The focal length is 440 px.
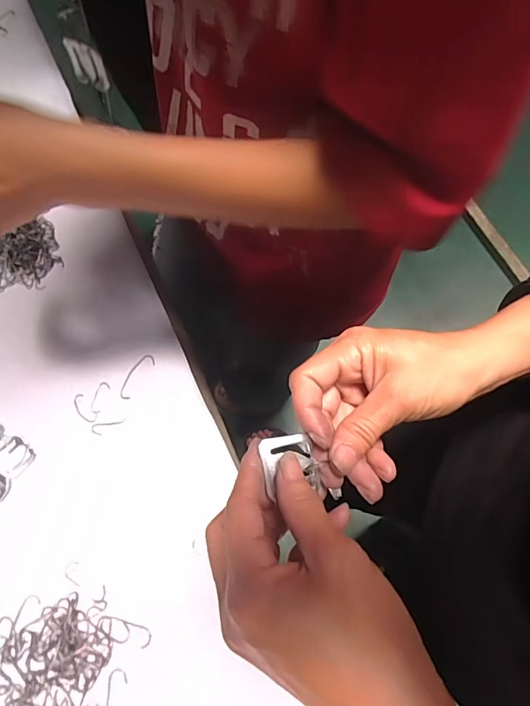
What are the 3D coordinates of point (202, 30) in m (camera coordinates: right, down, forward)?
(-0.037, -0.194, 0.265)

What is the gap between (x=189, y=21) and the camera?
0.267 m

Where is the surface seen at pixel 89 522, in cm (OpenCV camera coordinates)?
(-15.6, 15.1, 39.2)

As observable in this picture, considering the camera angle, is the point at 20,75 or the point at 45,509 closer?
the point at 45,509

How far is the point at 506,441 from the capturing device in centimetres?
33.5

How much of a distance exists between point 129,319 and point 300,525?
0.322 m

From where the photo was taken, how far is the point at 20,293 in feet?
1.536

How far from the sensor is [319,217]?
0.934 feet

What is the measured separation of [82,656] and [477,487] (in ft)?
1.115

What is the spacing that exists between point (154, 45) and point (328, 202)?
22.3cm

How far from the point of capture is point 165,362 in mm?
439

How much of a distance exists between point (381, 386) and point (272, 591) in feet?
0.389

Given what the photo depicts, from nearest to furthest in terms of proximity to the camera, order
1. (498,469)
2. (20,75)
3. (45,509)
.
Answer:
1. (498,469)
2. (45,509)
3. (20,75)

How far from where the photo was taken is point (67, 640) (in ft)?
1.169

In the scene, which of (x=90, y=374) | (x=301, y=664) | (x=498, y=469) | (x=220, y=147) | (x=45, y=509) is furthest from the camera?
(x=90, y=374)

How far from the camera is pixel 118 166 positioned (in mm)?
248

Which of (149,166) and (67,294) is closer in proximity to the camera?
(149,166)

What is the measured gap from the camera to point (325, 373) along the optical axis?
0.803ft

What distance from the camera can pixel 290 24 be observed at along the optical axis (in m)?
0.235

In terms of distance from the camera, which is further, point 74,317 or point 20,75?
point 20,75

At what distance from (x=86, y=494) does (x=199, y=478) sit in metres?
0.104

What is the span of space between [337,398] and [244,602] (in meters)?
0.121

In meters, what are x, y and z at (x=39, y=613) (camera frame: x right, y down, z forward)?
(-0.187, 0.216, 0.365)
